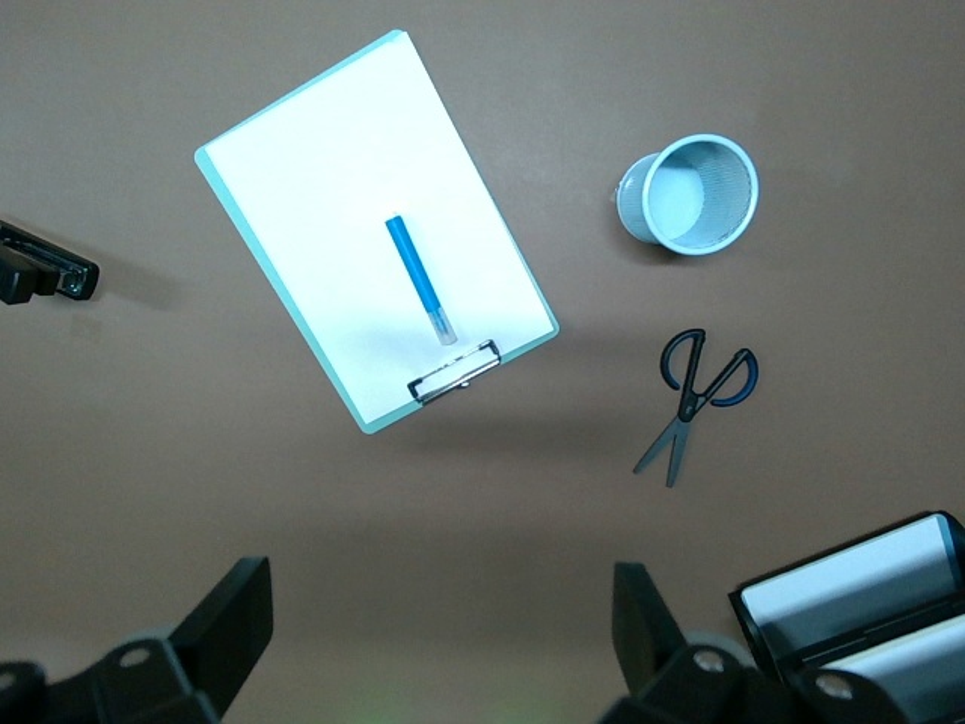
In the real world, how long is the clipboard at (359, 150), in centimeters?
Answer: About 30.9 cm.
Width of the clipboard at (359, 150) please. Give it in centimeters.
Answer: About 22.0 cm.
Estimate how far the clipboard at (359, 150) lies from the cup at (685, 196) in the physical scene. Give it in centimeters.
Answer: About 30.0 cm.
